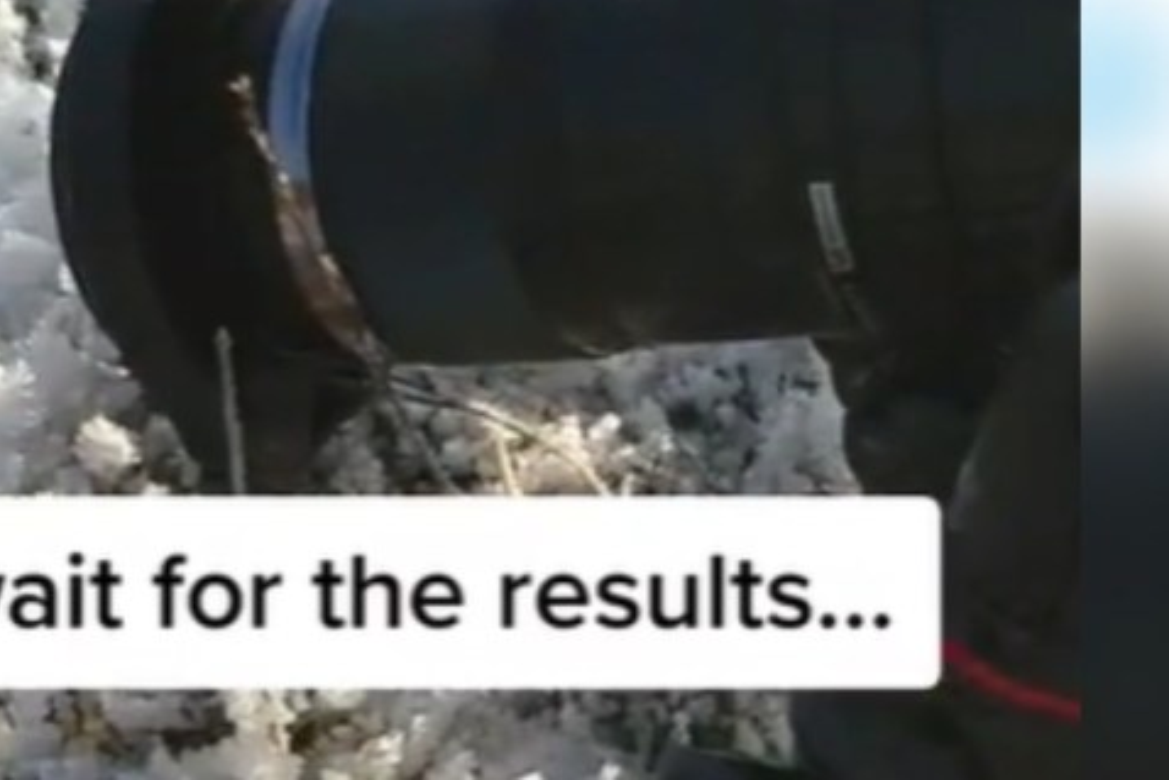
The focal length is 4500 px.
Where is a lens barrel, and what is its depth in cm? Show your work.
Location: (573, 128)
Opposite edges: (55, 179), (1077, 74)
Span in the image = √((1077 - 55)² + (179 - 74)²) = 1027 px
Physical span ≈ 18.5 cm
Depth = focal length × physical span / span in the image = 4500 × 18.5 / 1027 = 81.1 cm
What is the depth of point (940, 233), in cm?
78.0
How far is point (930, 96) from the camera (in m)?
0.77
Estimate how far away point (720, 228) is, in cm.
80.0
